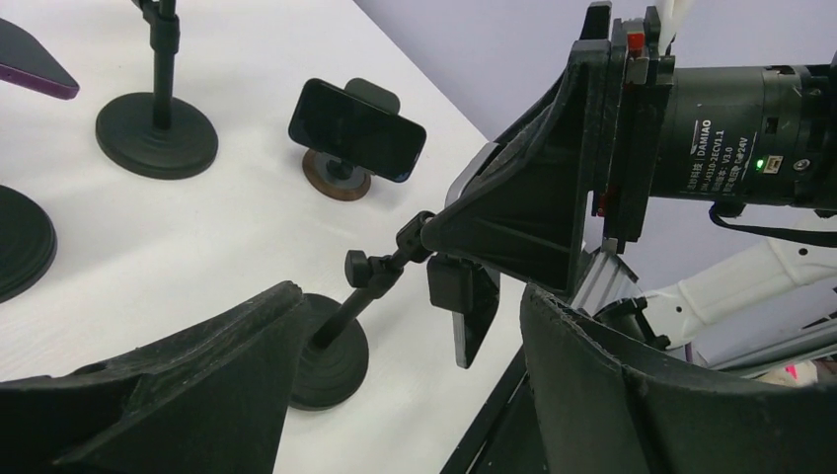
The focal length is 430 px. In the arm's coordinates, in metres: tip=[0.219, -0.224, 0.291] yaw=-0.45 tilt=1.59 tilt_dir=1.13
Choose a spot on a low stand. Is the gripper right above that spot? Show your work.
Low stand: pixel (336, 351)
Spot straight below the gripper: (243, 461)
Gap right in the picture: about 0.057 m
Gap up in the picture: about 0.104 m
Picture right, in the arm's axes = (cos(yaw), sin(yaw)) = (cos(-0.45), sin(-0.45)) = (0.900, -0.435)
Picture up, in the arm's axes = (-sin(yaw), cos(yaw)) = (0.435, 0.900)
Move = gap right * picture right + gap up * picture up = 0.057 * (0.900, -0.435) + 0.104 * (0.435, 0.900) = (0.097, 0.069) m
New position = tip + move = (0.219, -0.224) + (0.097, 0.069) = (0.316, -0.155) m
Length of the move = sqrt(0.097^2 + 0.069^2) = 0.119 m
Lined up (within 0.02 m)? 0.119 >= 0.02, so no
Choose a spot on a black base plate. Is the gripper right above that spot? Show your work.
Black base plate: pixel (170, 153)
Spot straight below the gripper: (243, 461)
Gap right in the picture: about -0.153 m
Gap up in the picture: about 0.266 m
Picture right, in the arm's axes = (cos(yaw), sin(yaw)) = (cos(-0.45), sin(-0.45)) = (0.900, -0.435)
Picture up, in the arm's axes = (-sin(yaw), cos(yaw)) = (0.435, 0.900)
Move = gap right * picture right + gap up * picture up = -0.153 * (0.900, -0.435) + 0.266 * (0.435, 0.900) = (-0.022, 0.306) m
New position = tip + move = (0.219, -0.224) + (-0.022, 0.306) = (0.197, 0.082) m
Length of the move = sqrt((-0.022)^2 + 0.306^2) = 0.307 m
Lined up (within 0.02 m)? 0.307 >= 0.02, so no
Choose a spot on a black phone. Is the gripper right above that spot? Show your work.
Black phone: pixel (341, 125)
Spot straight below the gripper: (243, 461)
Gap right in the picture: about -0.003 m
Gap up in the picture: about 0.328 m
Picture right, in the arm's axes = (cos(yaw), sin(yaw)) = (cos(-0.45), sin(-0.45)) = (0.900, -0.435)
Picture up, in the arm's axes = (-sin(yaw), cos(yaw)) = (0.435, 0.900)
Move = gap right * picture right + gap up * picture up = -0.003 * (0.900, -0.435) + 0.328 * (0.435, 0.900) = (0.140, 0.297) m
New position = tip + move = (0.219, -0.224) + (0.140, 0.297) = (0.359, 0.073) m
Length of the move = sqrt(0.140^2 + 0.297^2) = 0.328 m
Lined up (within 0.02 m)? 0.328 >= 0.02, so no
